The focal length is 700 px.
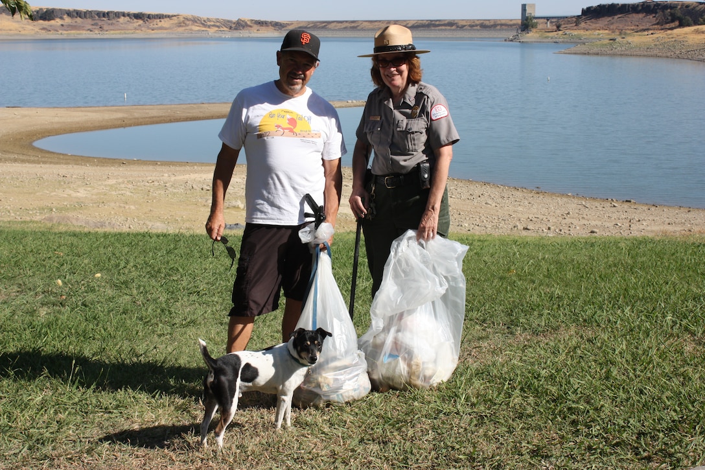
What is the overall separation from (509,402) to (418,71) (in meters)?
1.72

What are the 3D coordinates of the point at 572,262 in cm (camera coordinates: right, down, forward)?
(205, 25, 649)

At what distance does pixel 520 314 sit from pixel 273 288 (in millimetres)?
2063

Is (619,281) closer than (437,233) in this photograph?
No

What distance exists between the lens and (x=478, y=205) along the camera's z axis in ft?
46.8

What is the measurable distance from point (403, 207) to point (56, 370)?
2.13 m

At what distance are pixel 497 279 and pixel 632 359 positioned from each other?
216 centimetres

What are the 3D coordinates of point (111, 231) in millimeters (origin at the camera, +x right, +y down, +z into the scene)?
(-3092, -42, 8938)

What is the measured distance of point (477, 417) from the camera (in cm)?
336

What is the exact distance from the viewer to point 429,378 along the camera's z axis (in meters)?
3.67

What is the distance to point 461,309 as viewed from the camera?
3.84m

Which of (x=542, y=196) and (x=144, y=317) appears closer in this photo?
(x=144, y=317)

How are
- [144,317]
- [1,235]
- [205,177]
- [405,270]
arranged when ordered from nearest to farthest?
[405,270] → [144,317] → [1,235] → [205,177]

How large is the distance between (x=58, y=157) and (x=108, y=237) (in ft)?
43.6

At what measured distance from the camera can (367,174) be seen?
3811 mm

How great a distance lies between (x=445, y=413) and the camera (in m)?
3.40

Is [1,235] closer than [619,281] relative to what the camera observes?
No

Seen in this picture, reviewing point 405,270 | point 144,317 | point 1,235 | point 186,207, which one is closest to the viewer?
point 405,270

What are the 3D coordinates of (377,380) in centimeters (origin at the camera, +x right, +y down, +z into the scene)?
(13, 77, 370)

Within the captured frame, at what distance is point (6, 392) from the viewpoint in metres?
3.62

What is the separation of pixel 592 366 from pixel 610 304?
3.95ft

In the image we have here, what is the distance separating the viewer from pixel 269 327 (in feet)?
16.1

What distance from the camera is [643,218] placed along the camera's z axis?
1351 cm
